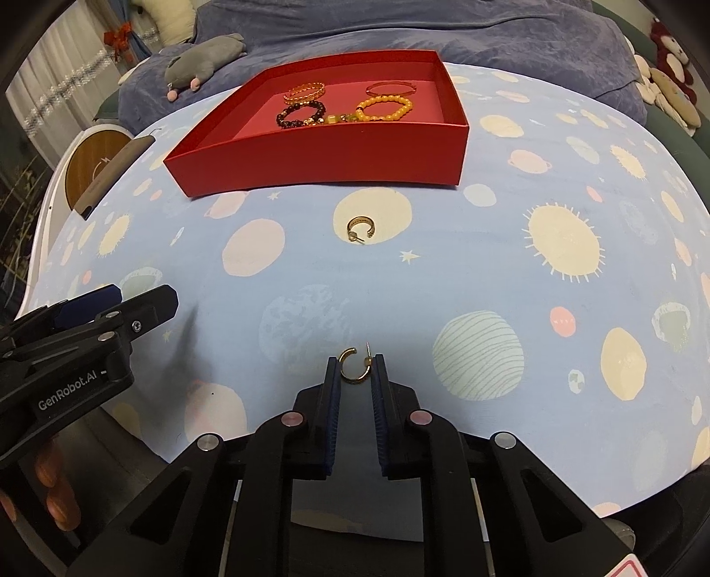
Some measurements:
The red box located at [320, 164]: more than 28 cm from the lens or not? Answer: no
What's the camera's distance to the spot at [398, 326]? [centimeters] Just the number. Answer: 13.8
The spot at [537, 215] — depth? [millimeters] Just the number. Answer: 156
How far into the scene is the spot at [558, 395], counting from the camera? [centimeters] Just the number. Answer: 10.6
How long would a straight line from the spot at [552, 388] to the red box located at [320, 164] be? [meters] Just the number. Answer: 0.198
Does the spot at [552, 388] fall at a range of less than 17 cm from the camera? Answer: yes
